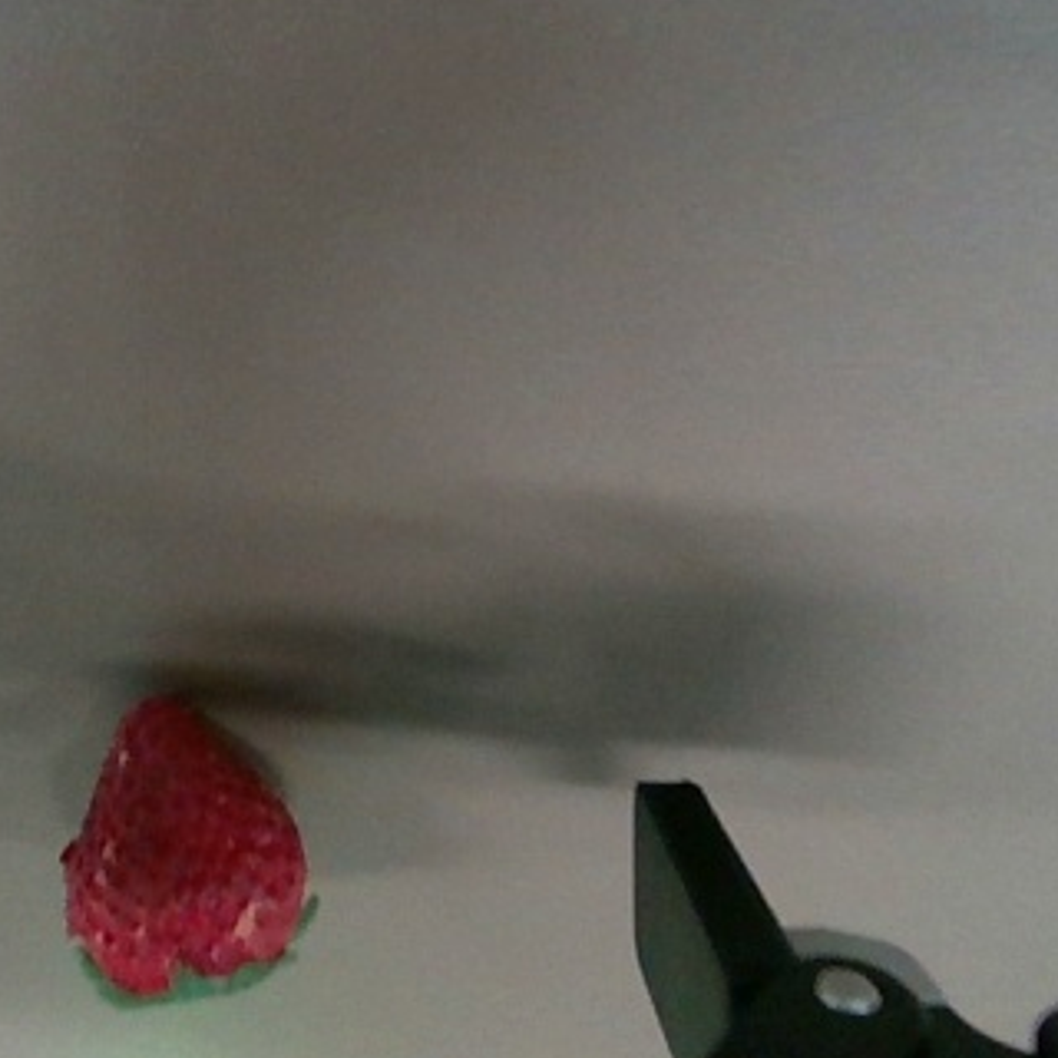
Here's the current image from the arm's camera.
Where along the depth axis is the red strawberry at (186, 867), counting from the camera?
161 mm.
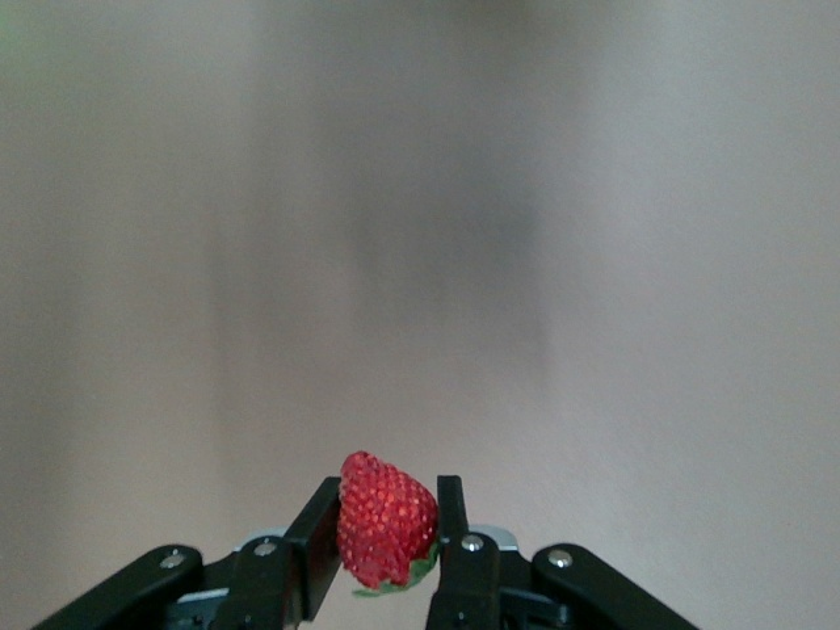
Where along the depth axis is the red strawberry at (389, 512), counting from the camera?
128 mm.
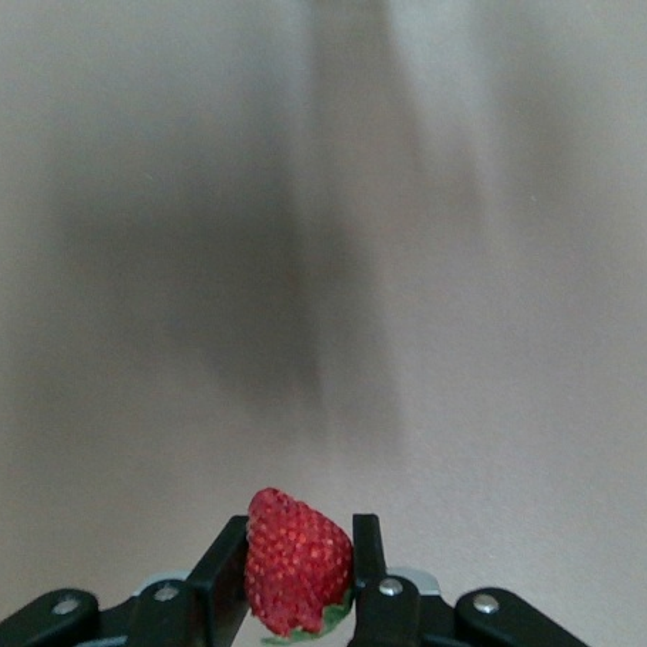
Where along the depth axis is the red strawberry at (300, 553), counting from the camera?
126 mm.
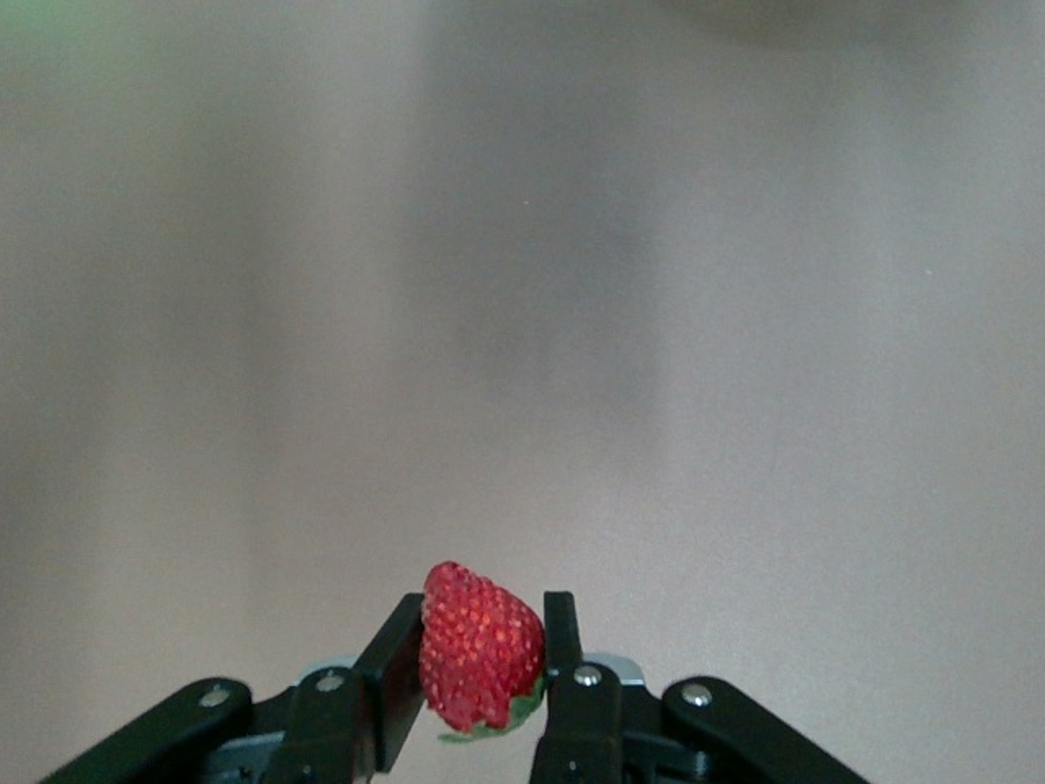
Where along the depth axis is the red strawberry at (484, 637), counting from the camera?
126 mm.
